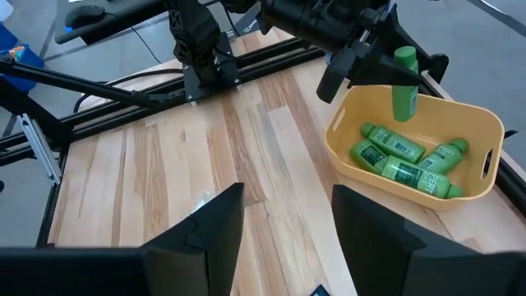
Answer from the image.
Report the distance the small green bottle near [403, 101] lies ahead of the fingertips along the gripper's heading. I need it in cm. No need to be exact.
25
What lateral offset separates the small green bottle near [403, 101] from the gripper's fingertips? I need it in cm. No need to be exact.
right: 17
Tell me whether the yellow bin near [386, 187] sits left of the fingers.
no
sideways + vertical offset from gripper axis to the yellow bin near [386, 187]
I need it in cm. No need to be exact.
right: 16; down: 13
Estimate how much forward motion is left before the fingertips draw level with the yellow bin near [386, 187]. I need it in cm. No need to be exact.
24
